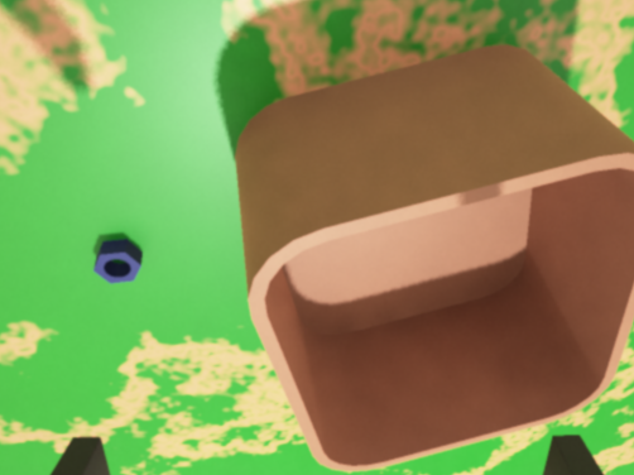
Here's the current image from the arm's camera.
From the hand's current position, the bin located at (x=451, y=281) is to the right.
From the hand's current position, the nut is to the left.
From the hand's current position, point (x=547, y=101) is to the right.
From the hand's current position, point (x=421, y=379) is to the right.
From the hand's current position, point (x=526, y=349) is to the right.
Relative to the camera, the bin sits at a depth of 10 in.
